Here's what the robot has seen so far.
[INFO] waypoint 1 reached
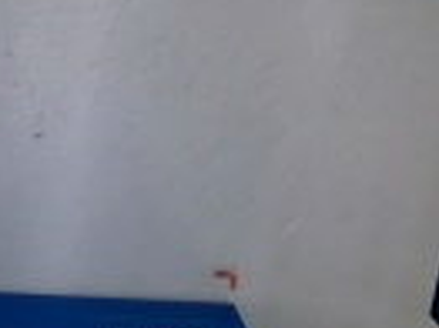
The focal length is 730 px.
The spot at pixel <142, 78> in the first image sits 258 mm from the camera.
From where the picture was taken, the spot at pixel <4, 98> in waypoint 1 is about 247 mm away.
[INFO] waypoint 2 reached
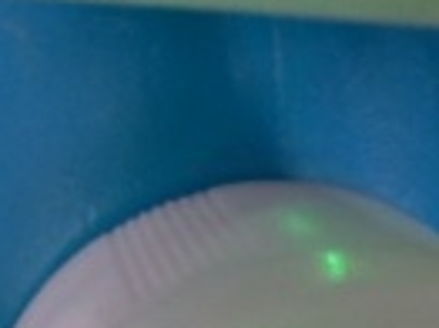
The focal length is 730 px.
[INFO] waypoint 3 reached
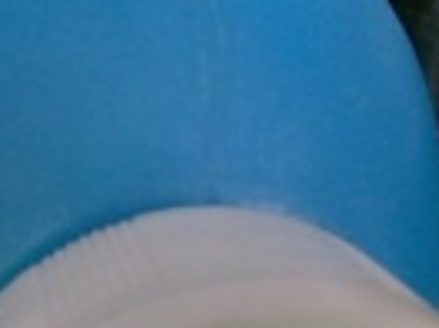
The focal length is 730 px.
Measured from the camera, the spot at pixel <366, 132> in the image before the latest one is 84 mm away.
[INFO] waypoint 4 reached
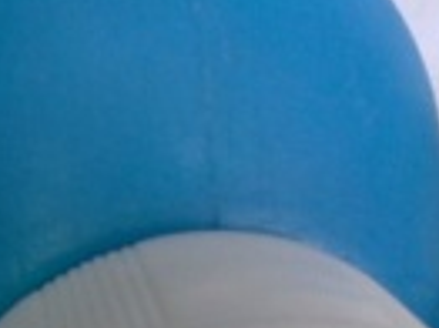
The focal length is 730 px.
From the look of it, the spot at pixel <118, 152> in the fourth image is 77 mm from the camera.
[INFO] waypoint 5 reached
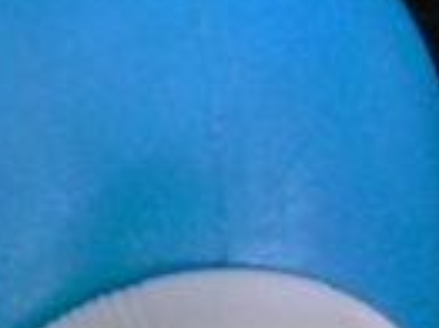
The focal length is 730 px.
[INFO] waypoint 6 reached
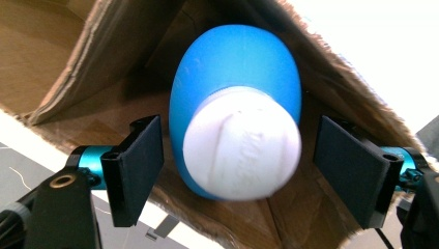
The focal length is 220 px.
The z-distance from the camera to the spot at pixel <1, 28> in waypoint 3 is 82 mm.
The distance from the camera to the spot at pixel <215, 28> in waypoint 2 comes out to 78 mm.
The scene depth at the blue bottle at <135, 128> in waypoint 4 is 78 mm.
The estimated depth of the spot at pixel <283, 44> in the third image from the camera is 90 mm.
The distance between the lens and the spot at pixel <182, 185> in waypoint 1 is 274 mm.
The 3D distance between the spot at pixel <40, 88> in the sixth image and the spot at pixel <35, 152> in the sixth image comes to 240 mm.
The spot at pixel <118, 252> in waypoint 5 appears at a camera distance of 71 mm.
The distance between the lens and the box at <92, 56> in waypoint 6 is 100 mm.
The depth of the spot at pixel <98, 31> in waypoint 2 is 76 mm.
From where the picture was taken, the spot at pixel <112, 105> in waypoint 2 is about 76 mm away.
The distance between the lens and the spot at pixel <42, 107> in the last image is 95 mm.
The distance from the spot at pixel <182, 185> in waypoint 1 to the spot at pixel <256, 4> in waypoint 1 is 69 mm.
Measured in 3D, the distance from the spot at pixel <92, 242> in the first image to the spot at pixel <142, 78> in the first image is 65 mm.
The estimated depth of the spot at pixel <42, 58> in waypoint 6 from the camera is 132 mm.
